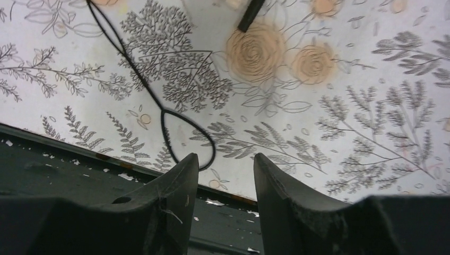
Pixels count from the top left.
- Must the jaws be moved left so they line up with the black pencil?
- Nope
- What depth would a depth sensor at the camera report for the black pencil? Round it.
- Approximately 15cm
